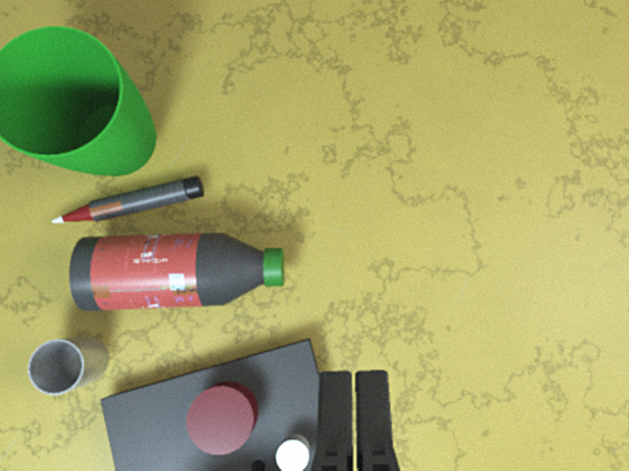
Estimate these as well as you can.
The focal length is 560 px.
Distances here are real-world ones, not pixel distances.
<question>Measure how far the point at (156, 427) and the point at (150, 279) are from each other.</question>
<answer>4 inches</answer>
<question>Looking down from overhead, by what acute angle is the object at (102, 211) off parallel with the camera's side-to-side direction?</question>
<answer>14 deg</answer>
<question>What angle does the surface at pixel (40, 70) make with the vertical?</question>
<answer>4 deg</answer>
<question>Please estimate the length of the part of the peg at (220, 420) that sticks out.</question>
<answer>1 inch</answer>
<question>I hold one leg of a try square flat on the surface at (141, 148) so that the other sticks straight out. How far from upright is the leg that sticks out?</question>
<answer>81 deg</answer>
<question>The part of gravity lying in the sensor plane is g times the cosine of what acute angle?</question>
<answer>83 deg</answer>
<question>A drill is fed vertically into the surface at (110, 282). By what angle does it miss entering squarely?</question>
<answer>19 deg</answer>
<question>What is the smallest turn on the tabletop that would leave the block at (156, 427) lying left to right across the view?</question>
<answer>15 deg</answer>
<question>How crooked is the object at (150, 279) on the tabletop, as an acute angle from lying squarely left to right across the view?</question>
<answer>1 deg</answer>
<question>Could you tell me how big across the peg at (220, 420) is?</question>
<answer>2 inches</answer>
